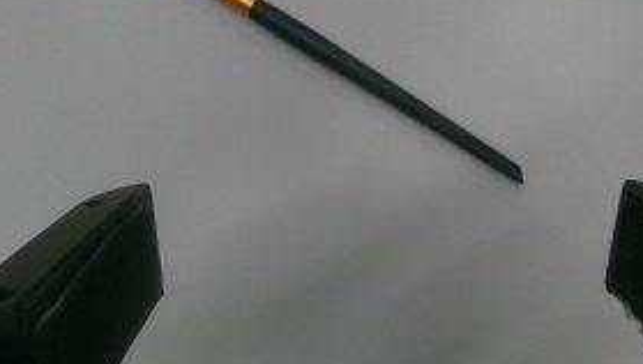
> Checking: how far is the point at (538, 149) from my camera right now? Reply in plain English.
The range from the camera to the point at (538, 149) is 0.172 meters.
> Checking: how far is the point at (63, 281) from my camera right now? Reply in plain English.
The range from the camera to the point at (63, 281) is 0.068 meters.
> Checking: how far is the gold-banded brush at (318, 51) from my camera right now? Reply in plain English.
The range from the camera to the gold-banded brush at (318, 51) is 0.167 meters.
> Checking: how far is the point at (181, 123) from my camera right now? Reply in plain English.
The range from the camera to the point at (181, 123) is 0.169 meters.
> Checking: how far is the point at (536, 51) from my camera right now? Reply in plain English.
The range from the camera to the point at (536, 51) is 0.172 meters.
